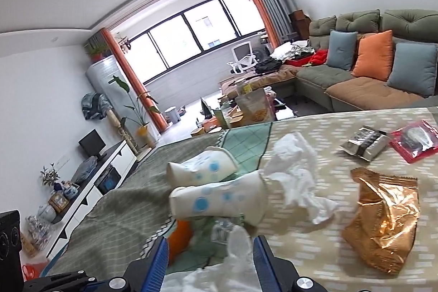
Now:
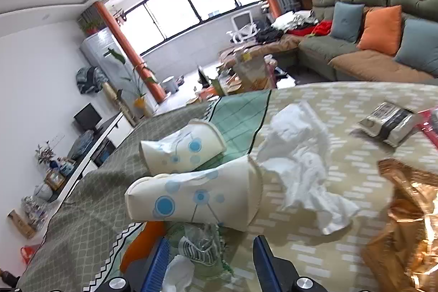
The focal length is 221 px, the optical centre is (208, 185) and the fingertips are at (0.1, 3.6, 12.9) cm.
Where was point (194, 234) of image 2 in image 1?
[223, 223]
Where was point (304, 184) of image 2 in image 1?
[298, 189]
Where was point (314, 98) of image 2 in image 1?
[307, 128]
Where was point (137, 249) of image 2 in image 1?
[175, 242]
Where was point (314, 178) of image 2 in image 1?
[305, 186]
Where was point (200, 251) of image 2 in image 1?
[227, 235]
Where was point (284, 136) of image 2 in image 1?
[283, 157]
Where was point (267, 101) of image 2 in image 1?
[269, 132]
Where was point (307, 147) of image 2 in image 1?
[300, 165]
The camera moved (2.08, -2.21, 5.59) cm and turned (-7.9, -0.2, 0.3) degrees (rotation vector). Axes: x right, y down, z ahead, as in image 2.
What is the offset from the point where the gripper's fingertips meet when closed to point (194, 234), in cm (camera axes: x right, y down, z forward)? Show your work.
Match in image 1: (223, 223)
Lens distortion: small
Corrected for the turn = (223, 223) rotated by (7.9, 0.2, -0.3) degrees = (224, 192)
Shift in y = 192 - 234 = -42 px
Pixels from centre = 192 - 185 = 7 px
Depth = (focal length * move down - pixels from centre * move ahead) / shift = (221 * (-2.21) - 7 * 5.59) / (-42) = (-488.41 - 39.13) / (-42) = -527.54 / (-42) = 12.6 cm
Right of the camera = (x - centre x) * depth / focal length = (194 - 208) * 12.6 / 221 = -0.8 cm
Down from the camera = (y - centre y) * depth / focal length = (234 - 185) * 12.6 / 221 = 2.8 cm
Offset = (right, down, depth) - fingertips = (-0.8, 2.8, 12.6) - (0.1, 3.6, 12.9) = (-0.9, -0.8, -0.3) cm
Between the fingers? yes
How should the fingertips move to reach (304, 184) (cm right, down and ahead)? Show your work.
Match in image 1: (298, 189)
Lens distortion: small
Corrected for the turn = (298, 189) rotated by (7.9, 0.2, -0.3) degrees = (299, 158)
Shift in y = 158 - 184 = -26 px
Pixels from centre = 158 - 185 = -27 px
Depth = (focal length * move down - pixels from centre * move ahead) / shift = (221 * (-2.21) - (-27) * 5.59) / (-26) = (-488.41 - (-150.93)) / (-26) = -337.48 / (-26) = 13.0 cm
Right of the camera: about 6.0 cm
Down from the camera: about -0.1 cm
Offset = (right, down, depth) - fingertips = (6.0, -0.1, 13.0) - (0.1, 3.6, 12.9) = (5.9, -3.7, 0.1) cm
Between the fingers? no
